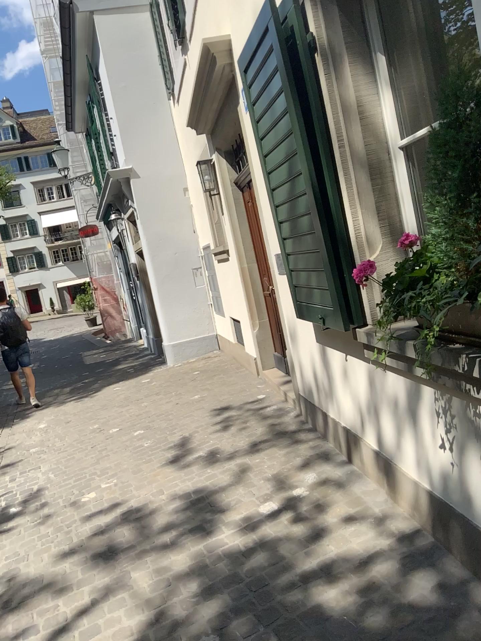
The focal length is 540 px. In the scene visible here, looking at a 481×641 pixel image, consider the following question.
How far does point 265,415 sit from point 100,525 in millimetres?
1656

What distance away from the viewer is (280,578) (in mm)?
2215

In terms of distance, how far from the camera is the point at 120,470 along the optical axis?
3.92 m

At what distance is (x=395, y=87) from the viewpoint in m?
2.30

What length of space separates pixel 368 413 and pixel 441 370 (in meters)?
1.05

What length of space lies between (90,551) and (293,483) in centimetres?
116

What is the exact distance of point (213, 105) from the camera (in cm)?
445

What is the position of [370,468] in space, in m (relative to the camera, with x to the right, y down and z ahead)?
(0.67, 0.78, 2.78)

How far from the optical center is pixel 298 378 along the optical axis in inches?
163

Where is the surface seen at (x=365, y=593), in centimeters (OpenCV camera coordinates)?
(47, 103, 201)

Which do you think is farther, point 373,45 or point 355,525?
point 355,525

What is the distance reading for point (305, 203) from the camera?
2535 mm

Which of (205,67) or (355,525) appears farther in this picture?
(205,67)

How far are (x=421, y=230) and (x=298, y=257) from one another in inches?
30.1

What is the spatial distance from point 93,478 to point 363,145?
294cm

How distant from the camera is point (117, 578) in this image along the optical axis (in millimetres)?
2549

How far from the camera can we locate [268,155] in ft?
9.20

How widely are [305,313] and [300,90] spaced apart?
1.17 metres

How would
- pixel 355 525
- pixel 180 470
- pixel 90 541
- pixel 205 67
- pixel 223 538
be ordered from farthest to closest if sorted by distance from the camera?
pixel 205 67 → pixel 180 470 → pixel 90 541 → pixel 223 538 → pixel 355 525

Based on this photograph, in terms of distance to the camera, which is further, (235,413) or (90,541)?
(235,413)

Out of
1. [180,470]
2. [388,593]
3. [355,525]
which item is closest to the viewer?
[388,593]

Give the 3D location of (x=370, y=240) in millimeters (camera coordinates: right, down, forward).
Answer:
(573, -347, 2373)

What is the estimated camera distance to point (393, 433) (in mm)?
2469
